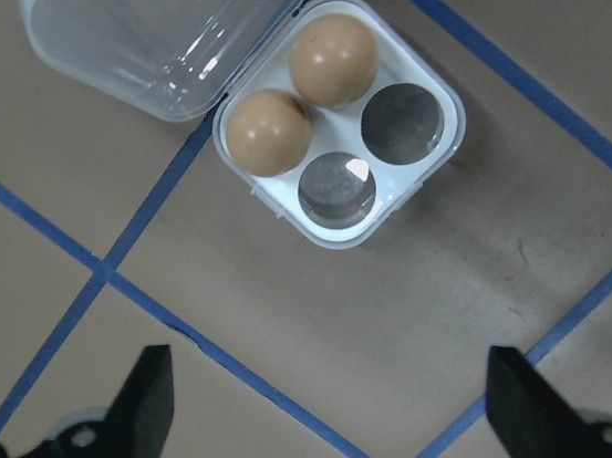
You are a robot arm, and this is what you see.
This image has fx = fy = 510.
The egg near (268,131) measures 4.1 cm across.
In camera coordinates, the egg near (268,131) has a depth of 23.6 cm.
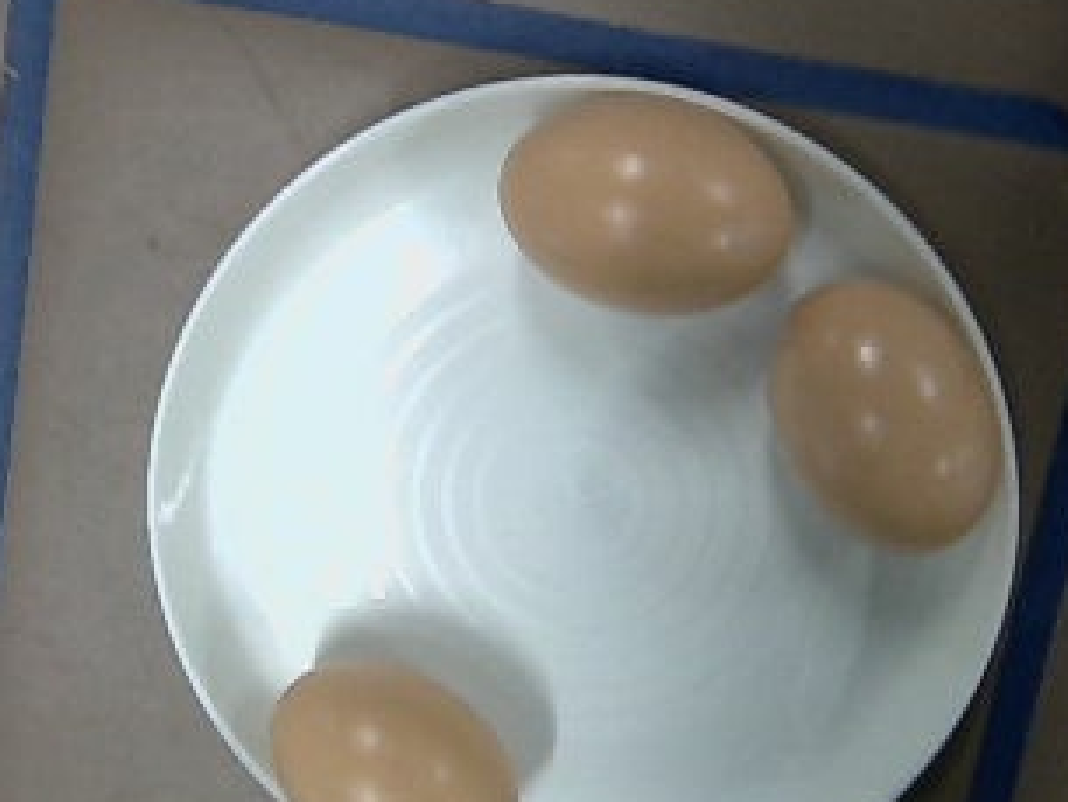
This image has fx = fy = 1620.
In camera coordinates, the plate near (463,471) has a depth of 35.5 cm.
